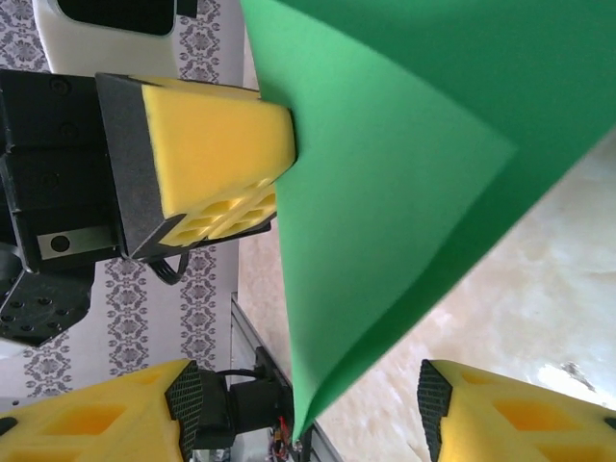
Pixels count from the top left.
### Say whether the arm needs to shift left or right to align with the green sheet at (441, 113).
Right

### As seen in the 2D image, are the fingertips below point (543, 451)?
No

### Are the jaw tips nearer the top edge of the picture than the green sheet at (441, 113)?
No

